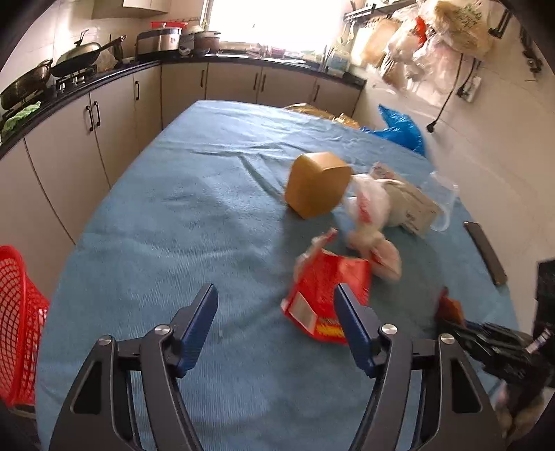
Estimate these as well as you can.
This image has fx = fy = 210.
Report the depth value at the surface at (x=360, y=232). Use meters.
The depth is 0.190 meters.
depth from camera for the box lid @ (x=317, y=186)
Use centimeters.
18.9 centimeters, roughly.
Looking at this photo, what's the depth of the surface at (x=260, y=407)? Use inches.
About 3.9 inches from the camera.
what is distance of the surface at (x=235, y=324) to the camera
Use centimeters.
13.6 centimeters, roughly.
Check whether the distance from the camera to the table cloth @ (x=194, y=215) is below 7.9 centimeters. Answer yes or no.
No.
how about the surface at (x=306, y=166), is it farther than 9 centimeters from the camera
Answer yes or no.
Yes.
